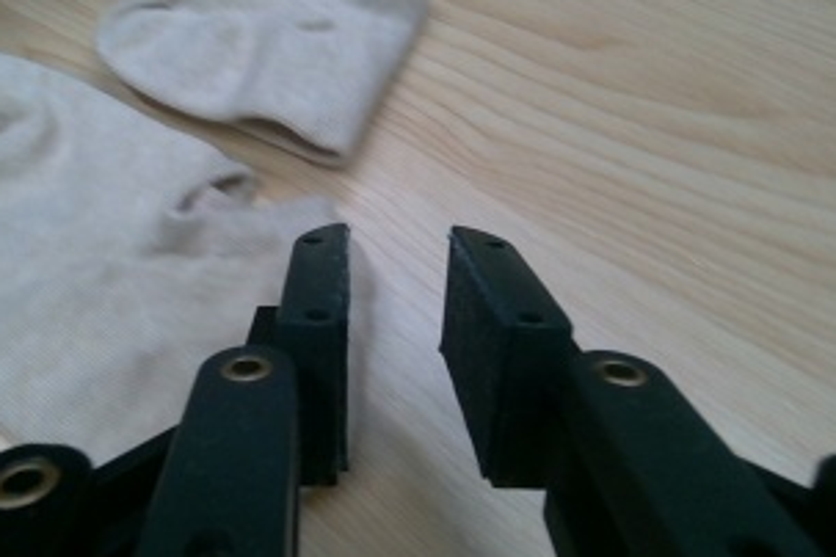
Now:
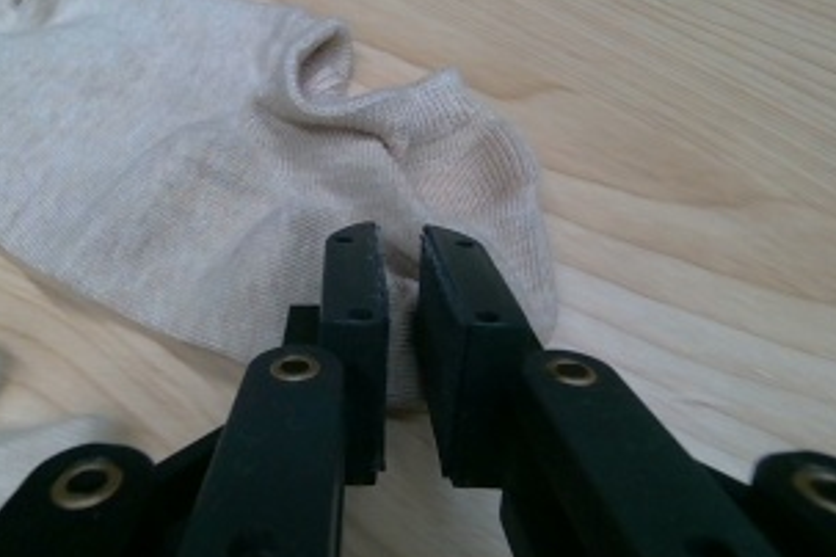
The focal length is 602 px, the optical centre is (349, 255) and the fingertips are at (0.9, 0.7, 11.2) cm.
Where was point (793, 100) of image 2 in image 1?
[803, 54]
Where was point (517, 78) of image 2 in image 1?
[592, 36]
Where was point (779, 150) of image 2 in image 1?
[791, 84]
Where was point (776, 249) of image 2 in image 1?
[787, 143]
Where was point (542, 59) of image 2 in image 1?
[610, 25]
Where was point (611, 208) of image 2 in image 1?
[663, 114]
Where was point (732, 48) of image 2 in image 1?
[756, 21]
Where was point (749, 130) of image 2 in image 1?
[768, 72]
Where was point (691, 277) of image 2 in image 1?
[721, 156]
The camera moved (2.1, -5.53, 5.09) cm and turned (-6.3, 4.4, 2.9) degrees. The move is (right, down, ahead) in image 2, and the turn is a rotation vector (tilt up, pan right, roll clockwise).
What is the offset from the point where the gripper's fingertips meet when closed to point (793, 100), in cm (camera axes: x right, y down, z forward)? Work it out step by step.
In image 1: (803, 54)
Lens distortion: small
Without the rotation = (803, 54) rotated by (6.3, -4.4, -2.9) degrees = (740, -31)
Parallax in y = -31 − 100 = -131 px
Pixels from centre = -31 − 255 = -286 px
Depth = (focal length × move down − pixels from centre × move ahead) ÷ parallax = (602 × (-5.53) − (-286) × 5.09) ÷ (-131) = (-3329.06 − (-1455.74)) ÷ (-131) = -1873.32 ÷ (-131) = 14.3 cm
Right of the camera ≈ 10.7 cm
Down from the camera ≈ -3.7 cm
Offset = (right, down, depth) − fingertips = (10.7, -3.7, 14.3) − (0.9, 0.7, 11.2) = (9.8, -4.4, 3.1) cm
Between the fingers? no
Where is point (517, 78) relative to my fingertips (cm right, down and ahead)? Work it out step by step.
In image 1: (592, 36)
Lens distortion: small
Without the rotation = (592, 36) rotated by (6.3, -4.4, -2.9) degrees = (537, -46)
Parallax in y = -46 − 78 = -124 px
Pixels from centre = -46 − 255 = -301 px
Depth = (focal length × move down − pixels from centre × move ahead) ÷ parallax = (602 × (-5.53) − (-301) × 5.09) ÷ (-124) = (-3329.06 − (-1532.09)) ÷ (-124) = -1796.97 ÷ (-124) = 14.5 cm
Right of the camera = (x − centre x) × depth ÷ focal length = (517 − 349) × 14.5 ÷ 602 = 4.0 cm
Down from the camera = (y − centre y) × depth ÷ focal length = (78 − 255) × 14.5 ÷ 602 = -4.3 cm
Offset = (right, down, depth) − fingertips = (4.0, -4.3, 14.5) − (0.9, 0.7, 11.2) = (3.1, -5.0, 3.3) cm
Between the fingers? no
